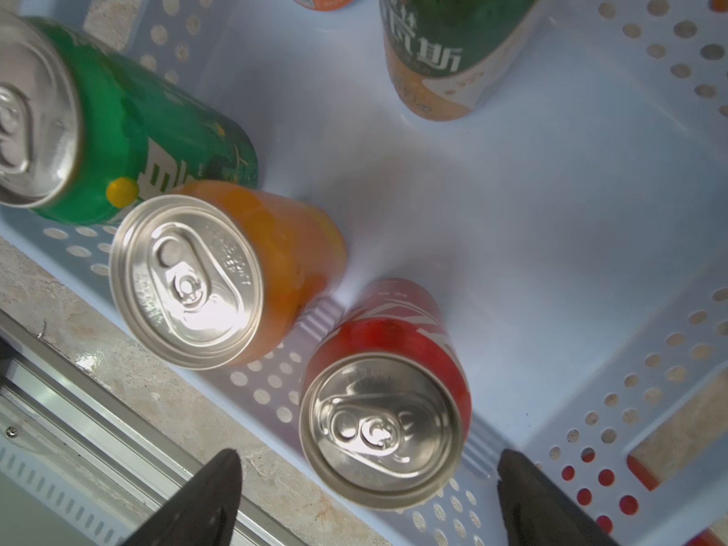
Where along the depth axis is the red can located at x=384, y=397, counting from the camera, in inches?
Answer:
Close to 3.9 in.
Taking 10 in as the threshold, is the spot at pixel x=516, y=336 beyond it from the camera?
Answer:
no
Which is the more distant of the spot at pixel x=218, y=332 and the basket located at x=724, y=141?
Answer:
The basket located at x=724, y=141 is farther.
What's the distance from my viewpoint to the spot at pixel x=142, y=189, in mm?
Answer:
122 mm or so.
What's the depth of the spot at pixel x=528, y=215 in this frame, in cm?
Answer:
18.7 cm.
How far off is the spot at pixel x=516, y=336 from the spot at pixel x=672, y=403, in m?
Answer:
It comes to 0.077 m.
